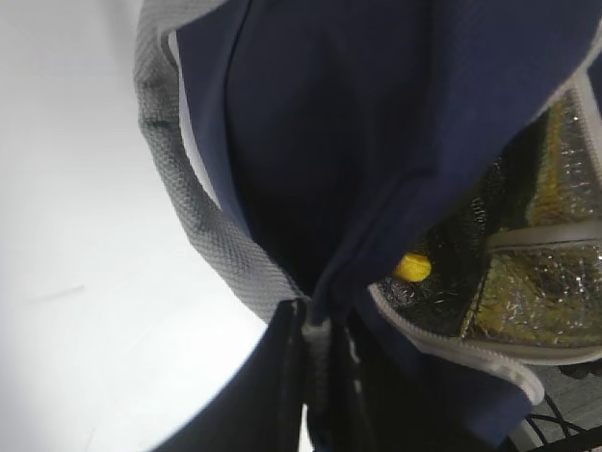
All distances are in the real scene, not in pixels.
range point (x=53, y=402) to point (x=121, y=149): 18 centimetres
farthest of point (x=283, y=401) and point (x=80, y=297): point (x=80, y=297)
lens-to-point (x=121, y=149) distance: 31 centimetres
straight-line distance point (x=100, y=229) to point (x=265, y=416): 28 centimetres
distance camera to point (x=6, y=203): 31 centimetres
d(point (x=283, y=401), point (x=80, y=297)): 29 centimetres
